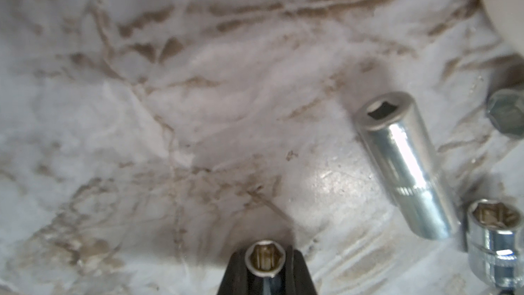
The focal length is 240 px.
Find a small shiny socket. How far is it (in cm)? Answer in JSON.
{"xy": [494, 233], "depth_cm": 8.2}
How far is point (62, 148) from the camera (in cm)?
7.6
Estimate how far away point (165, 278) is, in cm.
9.7
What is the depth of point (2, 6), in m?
0.062
